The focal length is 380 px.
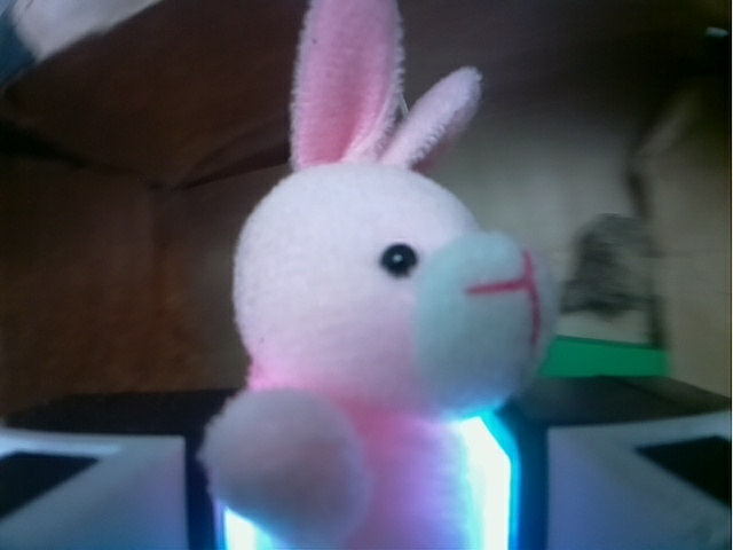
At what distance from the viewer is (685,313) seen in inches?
5.48

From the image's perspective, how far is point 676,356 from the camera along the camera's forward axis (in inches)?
5.48

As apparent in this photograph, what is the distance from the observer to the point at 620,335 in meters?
0.14

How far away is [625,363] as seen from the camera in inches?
5.51

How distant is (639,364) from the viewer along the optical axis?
0.457 ft

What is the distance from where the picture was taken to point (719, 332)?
13.6 centimetres

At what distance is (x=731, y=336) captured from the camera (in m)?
0.14

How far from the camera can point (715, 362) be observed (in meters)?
0.14
